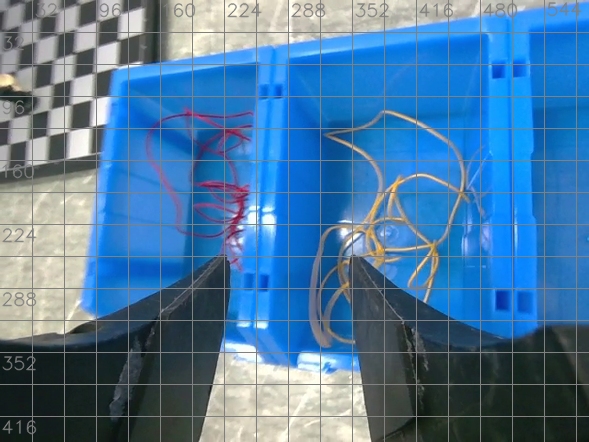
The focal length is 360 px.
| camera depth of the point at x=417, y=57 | 24.5 centimetres |
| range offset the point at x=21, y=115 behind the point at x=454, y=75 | 22.4 centimetres |
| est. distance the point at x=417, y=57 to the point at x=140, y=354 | 24.7 centimetres |
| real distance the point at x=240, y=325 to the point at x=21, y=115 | 46.3 centimetres |
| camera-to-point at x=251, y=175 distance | 25.3 centimetres |
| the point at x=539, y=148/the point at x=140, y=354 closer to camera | the point at x=140, y=354 |
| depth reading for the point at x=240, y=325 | 23.9 centimetres |
